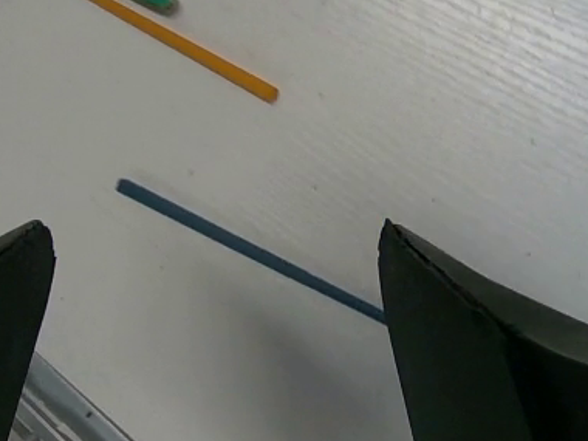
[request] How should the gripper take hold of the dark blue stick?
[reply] Close the fingers gently across its narrow width, so that it doesn't bend or slip.
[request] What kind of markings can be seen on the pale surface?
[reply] Small dark specks and faint streaks
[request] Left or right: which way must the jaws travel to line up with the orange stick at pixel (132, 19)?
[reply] Left, no doubt.
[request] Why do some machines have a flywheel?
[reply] A flywheel stores rotational energy and helps keep a machine's speed steady.
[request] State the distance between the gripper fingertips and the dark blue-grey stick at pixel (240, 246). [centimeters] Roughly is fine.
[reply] Around 13 cm to the dark blue-grey stick at pixel (240, 246).
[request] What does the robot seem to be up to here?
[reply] It seems to be positioning its gripper over thin sticks on a pale surface, perhaps to pick one up.
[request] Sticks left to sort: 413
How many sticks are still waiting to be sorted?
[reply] There are 413 sticks still waiting to be sorted.
